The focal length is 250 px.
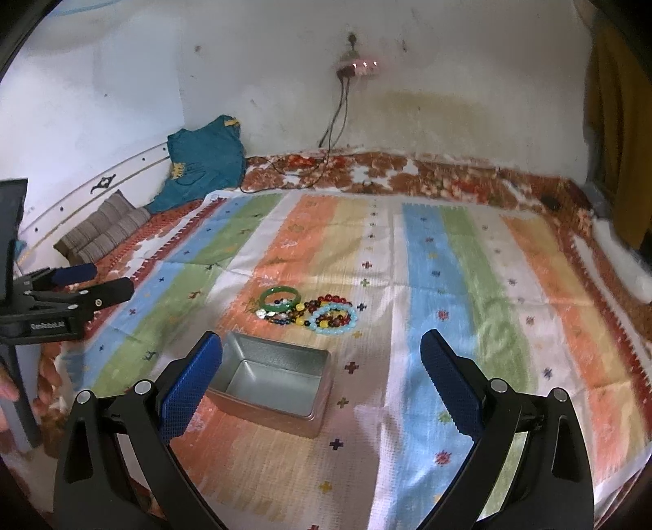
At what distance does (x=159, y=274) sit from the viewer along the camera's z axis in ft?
1.710

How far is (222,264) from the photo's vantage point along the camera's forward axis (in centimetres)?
53.2

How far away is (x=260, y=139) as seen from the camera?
1082mm

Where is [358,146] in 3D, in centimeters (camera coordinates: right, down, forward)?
(14.2, -51.8, 99.5)

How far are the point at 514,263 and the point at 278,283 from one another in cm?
54.6

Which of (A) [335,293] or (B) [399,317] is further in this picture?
(A) [335,293]

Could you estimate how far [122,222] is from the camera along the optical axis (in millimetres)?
690

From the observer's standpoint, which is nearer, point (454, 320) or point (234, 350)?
point (234, 350)

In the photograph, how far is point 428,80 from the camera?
729 millimetres

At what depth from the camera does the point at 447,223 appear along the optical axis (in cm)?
62.8

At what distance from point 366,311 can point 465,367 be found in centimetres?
32.9

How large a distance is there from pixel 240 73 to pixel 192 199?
0.672 m

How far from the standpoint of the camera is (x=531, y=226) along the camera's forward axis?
59.4 centimetres

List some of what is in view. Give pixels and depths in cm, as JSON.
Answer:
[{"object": "tin", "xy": [271, 381], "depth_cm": 31.2}]

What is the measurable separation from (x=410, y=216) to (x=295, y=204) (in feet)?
1.127

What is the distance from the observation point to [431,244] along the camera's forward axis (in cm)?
55.0

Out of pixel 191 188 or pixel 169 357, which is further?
pixel 191 188

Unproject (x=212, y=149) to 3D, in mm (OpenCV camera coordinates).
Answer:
(-534, -549, 1003)
